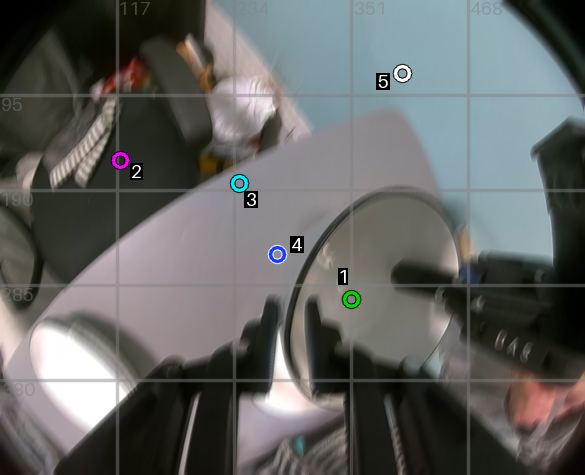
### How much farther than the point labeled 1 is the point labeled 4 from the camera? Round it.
4 inches

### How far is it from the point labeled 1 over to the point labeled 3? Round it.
6 inches

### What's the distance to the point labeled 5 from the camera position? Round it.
9 inches

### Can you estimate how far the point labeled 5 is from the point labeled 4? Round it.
12 inches

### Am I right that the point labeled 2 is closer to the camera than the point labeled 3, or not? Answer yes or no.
no

